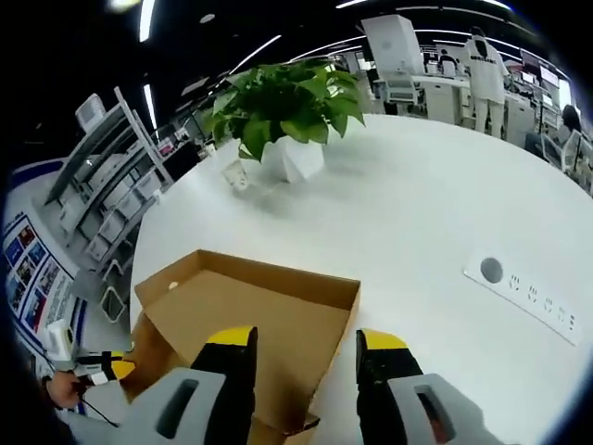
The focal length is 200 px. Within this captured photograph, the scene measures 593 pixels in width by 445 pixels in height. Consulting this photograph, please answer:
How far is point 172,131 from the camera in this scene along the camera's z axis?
13.113 feet

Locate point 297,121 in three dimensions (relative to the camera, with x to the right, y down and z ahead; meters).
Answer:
(-0.017, -0.218, 0.316)

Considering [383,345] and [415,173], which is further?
[415,173]

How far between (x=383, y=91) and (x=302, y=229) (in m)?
3.080

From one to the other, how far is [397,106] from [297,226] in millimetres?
3266

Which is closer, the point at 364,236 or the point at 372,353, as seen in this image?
the point at 372,353

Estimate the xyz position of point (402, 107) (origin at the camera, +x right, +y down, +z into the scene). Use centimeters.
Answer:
(149.5, -207.8, 227.9)

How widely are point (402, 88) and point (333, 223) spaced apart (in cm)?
291.2

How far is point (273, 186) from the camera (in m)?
0.503

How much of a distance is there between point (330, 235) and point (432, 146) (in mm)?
410

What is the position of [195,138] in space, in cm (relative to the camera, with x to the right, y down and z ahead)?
(-336.8, -303.8, 460.5)

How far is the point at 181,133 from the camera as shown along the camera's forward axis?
166.37 inches

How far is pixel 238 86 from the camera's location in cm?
25.5

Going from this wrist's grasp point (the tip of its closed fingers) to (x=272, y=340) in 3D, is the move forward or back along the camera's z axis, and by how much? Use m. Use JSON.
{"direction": "forward", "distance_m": 0.050}

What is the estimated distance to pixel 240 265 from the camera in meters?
0.278

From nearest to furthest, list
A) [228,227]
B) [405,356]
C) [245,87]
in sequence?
[405,356], [245,87], [228,227]

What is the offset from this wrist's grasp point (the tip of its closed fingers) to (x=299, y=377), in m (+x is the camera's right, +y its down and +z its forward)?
(-0.018, 0.062, 0.009)

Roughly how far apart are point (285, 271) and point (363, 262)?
11.0cm

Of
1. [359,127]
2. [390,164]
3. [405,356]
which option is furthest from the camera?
[359,127]

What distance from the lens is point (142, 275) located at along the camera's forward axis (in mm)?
471

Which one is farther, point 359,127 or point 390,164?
point 359,127

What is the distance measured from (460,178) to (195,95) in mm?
6639

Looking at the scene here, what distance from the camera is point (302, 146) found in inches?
16.12

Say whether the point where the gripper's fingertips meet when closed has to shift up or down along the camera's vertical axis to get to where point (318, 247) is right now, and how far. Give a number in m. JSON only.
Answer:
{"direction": "up", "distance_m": 0.042}

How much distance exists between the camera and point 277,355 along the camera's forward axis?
160 millimetres

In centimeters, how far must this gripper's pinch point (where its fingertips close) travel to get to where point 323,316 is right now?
8.0

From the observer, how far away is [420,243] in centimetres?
25.2
